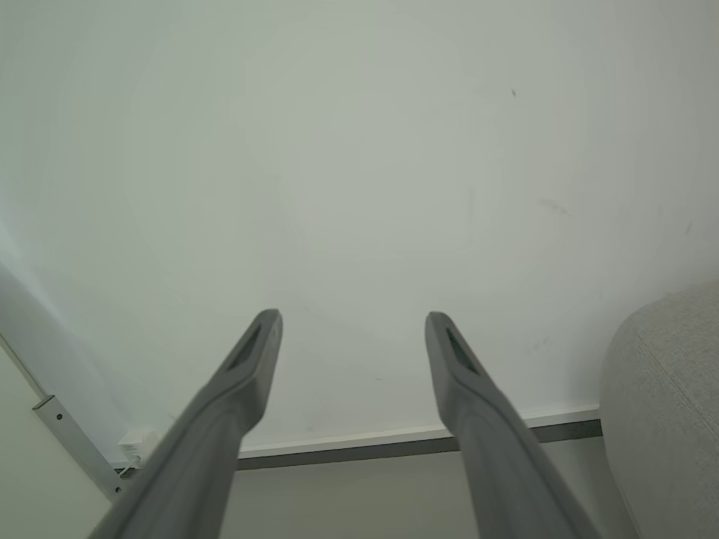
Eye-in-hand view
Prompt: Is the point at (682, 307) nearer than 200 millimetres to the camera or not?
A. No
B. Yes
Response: A

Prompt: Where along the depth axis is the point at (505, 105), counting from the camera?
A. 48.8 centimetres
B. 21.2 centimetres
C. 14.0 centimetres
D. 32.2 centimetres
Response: A

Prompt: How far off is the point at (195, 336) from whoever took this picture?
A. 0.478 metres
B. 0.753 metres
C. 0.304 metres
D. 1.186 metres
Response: B

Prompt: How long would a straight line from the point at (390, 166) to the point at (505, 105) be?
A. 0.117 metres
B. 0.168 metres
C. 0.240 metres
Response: B

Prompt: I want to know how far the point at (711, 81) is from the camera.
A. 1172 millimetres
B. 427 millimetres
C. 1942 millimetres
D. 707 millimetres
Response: B

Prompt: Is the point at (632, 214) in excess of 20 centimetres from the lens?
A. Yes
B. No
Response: A

